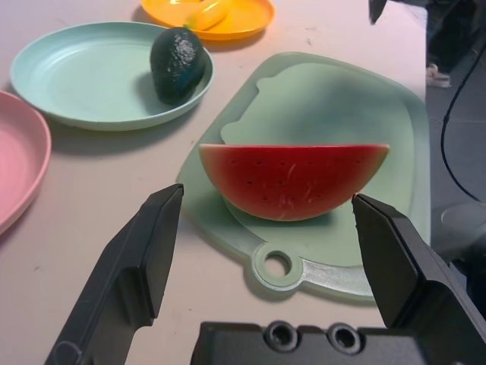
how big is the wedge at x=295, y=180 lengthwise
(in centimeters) 11.6
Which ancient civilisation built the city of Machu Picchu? Machu Picchu was built by the Inca in the 15th century.
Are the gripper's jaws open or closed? Open
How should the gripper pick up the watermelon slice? Close the jaws gently on its two ends or across its thickness, then lift it straight up off the board.
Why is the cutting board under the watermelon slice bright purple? The cutting board isn't purple; it's pale green.
